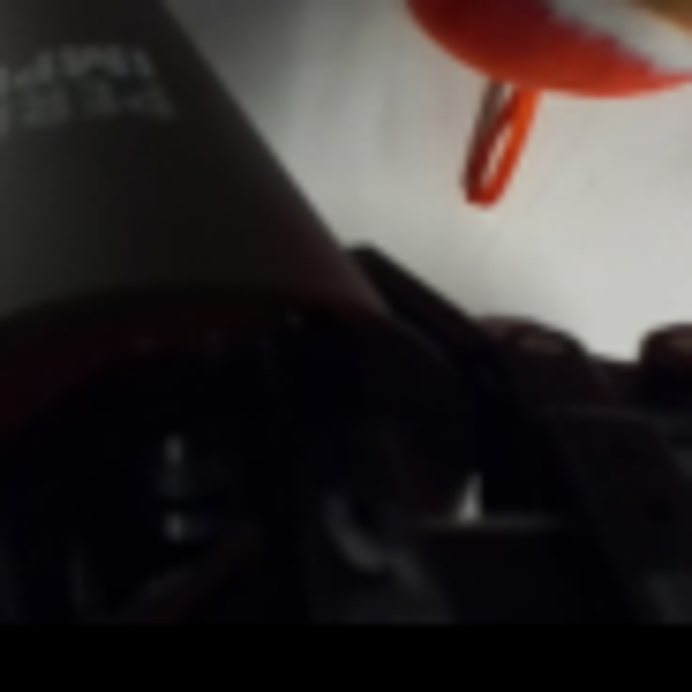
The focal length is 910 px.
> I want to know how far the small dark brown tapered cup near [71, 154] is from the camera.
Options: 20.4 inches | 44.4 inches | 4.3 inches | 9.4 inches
4.3 inches
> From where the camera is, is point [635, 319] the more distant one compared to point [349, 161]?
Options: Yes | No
Yes
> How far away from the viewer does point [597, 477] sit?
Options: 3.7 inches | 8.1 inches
3.7 inches
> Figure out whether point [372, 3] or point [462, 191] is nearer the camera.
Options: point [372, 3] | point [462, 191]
point [372, 3]
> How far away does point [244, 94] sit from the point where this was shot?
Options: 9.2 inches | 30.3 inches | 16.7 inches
9.2 inches
